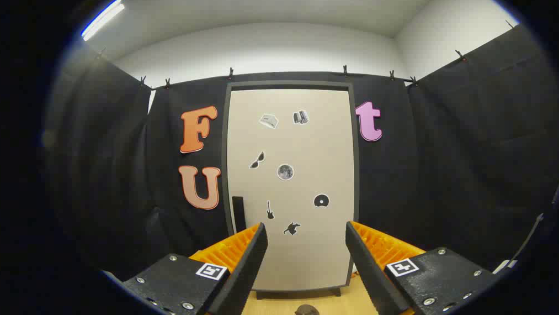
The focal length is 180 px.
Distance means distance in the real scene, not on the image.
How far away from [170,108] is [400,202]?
5.589 feet

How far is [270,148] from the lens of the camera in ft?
1.480

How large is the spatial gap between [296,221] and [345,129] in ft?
1.001

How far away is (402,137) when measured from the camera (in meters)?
0.963

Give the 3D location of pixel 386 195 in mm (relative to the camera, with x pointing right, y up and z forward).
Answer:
(648, -284, 958)

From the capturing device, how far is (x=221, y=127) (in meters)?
1.011

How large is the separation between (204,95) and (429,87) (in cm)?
144.4

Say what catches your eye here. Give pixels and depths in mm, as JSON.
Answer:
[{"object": "square black-and-white marker tag", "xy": [211, 270], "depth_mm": 71}, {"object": "short dark handle", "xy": [238, 213], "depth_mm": 426}, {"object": "shoe cabinet", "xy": [291, 187], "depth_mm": 443}]

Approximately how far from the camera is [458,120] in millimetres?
569

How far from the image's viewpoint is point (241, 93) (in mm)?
465

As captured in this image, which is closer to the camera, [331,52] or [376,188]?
[376,188]

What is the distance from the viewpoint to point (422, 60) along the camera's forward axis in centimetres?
96.3

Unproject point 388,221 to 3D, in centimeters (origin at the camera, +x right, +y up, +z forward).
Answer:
(67.6, -48.5, 94.0)

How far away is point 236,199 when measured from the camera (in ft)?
1.413

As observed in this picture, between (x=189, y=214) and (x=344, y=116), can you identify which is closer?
(x=344, y=116)

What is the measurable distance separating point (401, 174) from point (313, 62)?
3.919ft

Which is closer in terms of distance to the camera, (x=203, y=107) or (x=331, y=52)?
(x=203, y=107)

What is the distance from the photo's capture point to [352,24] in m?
1.260
